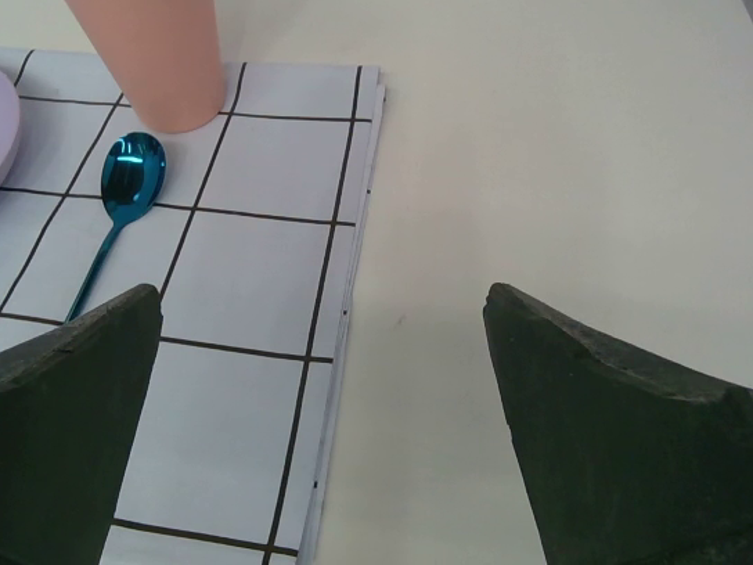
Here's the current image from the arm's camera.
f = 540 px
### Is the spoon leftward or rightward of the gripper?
I'd say left.

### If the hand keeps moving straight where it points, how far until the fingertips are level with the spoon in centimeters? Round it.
It's 14 cm.

